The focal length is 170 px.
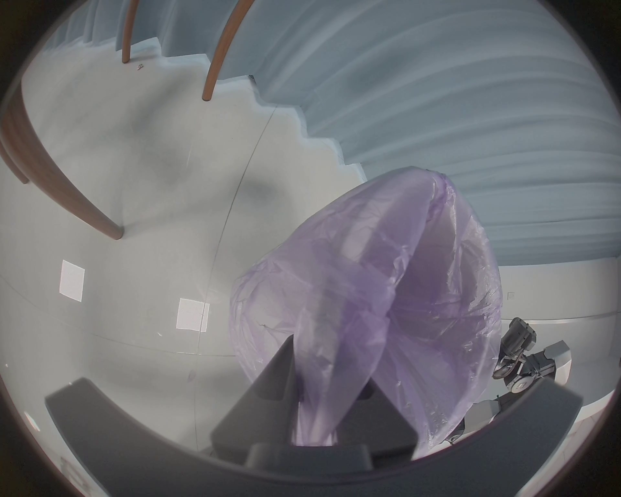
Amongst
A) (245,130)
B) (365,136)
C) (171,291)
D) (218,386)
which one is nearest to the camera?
(171,291)

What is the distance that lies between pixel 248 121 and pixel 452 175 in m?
0.773

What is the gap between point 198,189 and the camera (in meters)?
0.342

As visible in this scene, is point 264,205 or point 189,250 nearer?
point 189,250

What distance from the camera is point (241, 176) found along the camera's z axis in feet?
1.360

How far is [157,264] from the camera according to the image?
0.283m

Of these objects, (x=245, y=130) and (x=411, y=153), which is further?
(x=411, y=153)

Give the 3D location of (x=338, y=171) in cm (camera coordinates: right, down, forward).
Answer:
(12.2, -33.6, 68.0)

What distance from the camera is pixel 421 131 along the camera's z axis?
410mm

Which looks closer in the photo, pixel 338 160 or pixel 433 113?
pixel 433 113

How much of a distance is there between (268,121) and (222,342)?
674 millimetres

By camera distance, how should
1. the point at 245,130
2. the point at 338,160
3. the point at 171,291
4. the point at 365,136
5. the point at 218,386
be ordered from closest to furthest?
the point at 171,291 < the point at 218,386 < the point at 245,130 < the point at 365,136 < the point at 338,160

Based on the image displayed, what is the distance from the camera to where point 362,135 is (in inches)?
21.94

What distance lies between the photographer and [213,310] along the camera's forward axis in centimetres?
35.9

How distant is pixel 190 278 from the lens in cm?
33.0

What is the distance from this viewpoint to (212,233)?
1.206ft

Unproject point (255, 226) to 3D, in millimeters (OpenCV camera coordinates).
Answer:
(-148, -62, 441)

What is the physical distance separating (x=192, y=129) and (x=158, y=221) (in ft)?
0.828

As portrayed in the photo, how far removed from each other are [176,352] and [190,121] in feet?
1.893

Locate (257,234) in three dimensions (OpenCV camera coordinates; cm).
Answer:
(-14.2, -4.0, 44.5)

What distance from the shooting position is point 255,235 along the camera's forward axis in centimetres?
44.0

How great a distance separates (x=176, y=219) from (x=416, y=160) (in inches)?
33.09

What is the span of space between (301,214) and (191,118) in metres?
0.435
